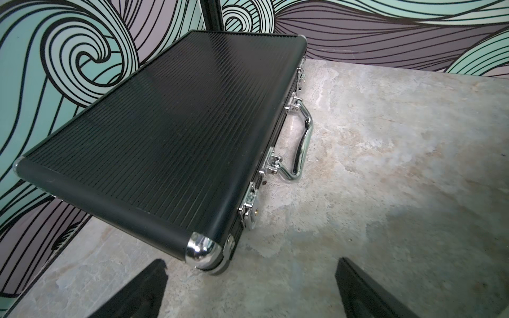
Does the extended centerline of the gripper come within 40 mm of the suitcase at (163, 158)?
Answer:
no
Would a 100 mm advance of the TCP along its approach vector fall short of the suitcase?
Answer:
no
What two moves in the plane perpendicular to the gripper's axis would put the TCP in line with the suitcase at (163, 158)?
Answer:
71 mm left / 25 mm up
